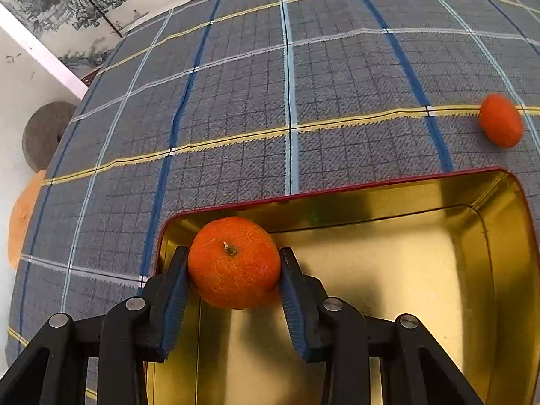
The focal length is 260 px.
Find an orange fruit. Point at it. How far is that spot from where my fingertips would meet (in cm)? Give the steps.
Where the fingertips would meet: at (231, 254), depth ≈ 13.1 cm
Orange fruit: at (234, 263), depth ≈ 9.3 cm
Ahead = object depth - fingertip depth = 9.3 - 13.1 = -3.8 cm
Right of the fingertips ≈ 0.1 cm
Down from the fingertips ≈ -0.7 cm
Total distance = sqrt(ahead^2 + right^2 + down^2) = sqrt((-3.8)^2 + 0.1^2 + (-0.7)^2) = 3.9 cm
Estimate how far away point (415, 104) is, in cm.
14.7
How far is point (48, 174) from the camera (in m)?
0.310
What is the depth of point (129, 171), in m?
0.230
